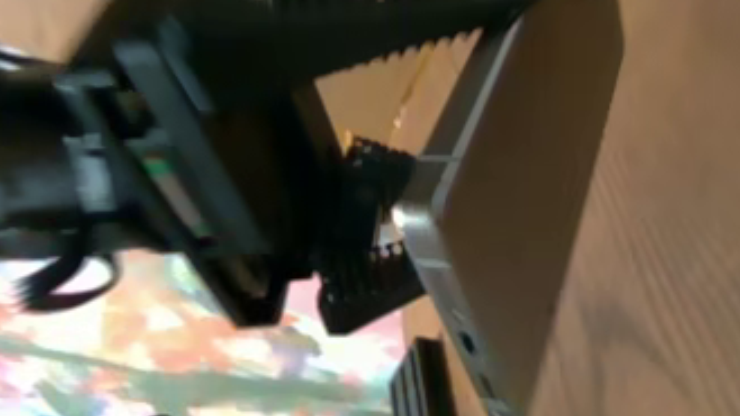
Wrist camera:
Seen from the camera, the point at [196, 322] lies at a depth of 1097 millimeters.
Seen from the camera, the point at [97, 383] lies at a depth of 1171 millimeters.
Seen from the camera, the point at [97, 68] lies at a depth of 164 millimeters.
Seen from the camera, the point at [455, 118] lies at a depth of 142 millimeters.
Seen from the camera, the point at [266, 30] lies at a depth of 153 millimeters.
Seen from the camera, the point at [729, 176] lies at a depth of 312 millimeters.
